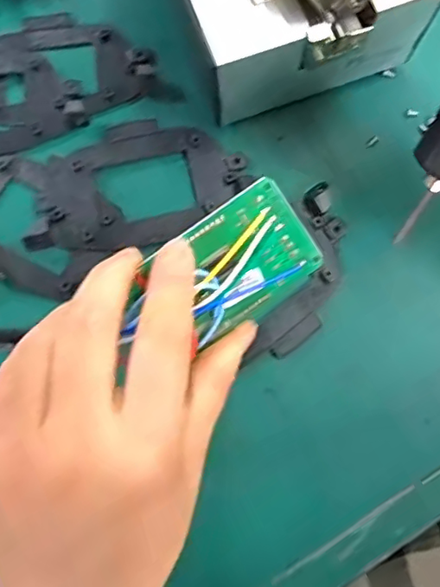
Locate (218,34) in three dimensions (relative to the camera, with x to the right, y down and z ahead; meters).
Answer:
(-0.001, -0.121, 0.238)

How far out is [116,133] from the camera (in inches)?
12.44

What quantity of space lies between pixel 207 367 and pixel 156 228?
103mm

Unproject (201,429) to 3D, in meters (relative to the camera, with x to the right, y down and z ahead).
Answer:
(-0.006, 0.049, 0.235)

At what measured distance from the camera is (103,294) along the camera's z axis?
0.670 ft

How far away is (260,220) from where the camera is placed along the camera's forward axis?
23.1 centimetres

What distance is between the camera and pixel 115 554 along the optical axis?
20.1 cm

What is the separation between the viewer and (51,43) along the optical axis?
321 mm

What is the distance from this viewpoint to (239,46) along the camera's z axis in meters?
0.237

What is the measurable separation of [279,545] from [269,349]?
99 mm

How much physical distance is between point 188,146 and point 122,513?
0.192 meters

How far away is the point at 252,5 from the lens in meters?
0.237

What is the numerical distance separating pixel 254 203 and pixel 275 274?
0.033 meters

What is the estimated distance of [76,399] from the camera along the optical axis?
0.640 ft

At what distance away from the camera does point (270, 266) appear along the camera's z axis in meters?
0.241

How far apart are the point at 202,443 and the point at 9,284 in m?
0.145

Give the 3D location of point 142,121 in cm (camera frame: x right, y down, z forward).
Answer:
(-4.5, -10.3, 31.6)

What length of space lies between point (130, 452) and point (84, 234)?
0.146 metres
